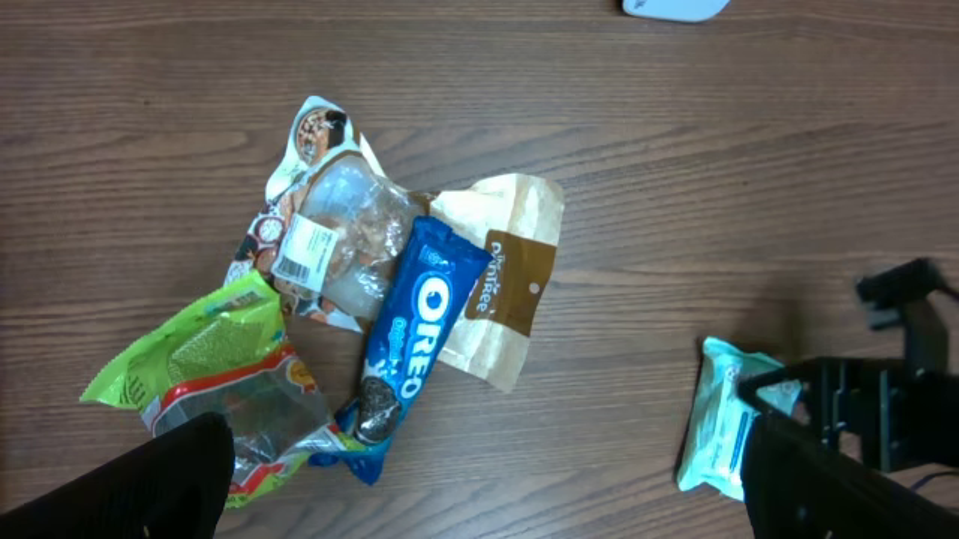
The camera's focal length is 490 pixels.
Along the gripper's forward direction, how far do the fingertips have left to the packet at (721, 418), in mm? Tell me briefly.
Approx. 228 millimetres.
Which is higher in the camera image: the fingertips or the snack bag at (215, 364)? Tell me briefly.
In the camera image, the snack bag at (215, 364) appears higher than the fingertips.
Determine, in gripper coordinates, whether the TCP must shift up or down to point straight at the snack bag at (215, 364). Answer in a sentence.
You'd move down.
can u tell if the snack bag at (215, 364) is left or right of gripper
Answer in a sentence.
I'd say left.
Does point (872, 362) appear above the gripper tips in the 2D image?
Yes.
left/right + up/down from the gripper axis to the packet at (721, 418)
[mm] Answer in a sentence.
It's 193 millimetres to the right and 206 millimetres down in the gripper's frame.
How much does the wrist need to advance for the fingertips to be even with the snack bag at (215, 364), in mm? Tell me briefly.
About 180 millimetres along the axis.
